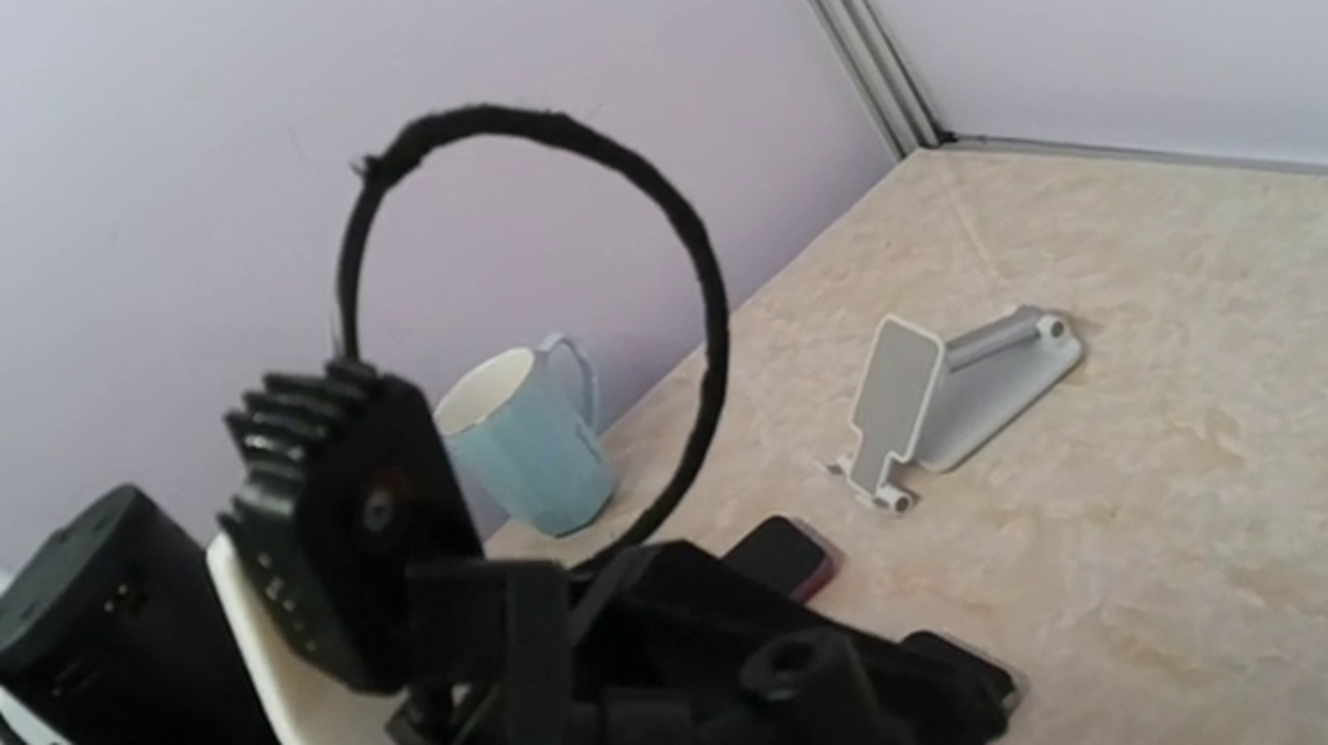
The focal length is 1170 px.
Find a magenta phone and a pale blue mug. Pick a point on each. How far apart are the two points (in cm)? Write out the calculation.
Magenta phone: pixel (785, 557), depth ≈ 62.2 cm
Pale blue mug: pixel (514, 431), depth ≈ 72.1 cm
Gap in the image plane ≈ 17.9 cm
Depth gap = 72.1 - 62.2 = 9.9 cm
Distance = √(gap in the image plane² + depth gap²) = √(17.9² + 9.9²) = 20.5 cm
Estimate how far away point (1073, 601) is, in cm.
50.7
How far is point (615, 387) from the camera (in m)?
0.92
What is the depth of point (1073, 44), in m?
0.76
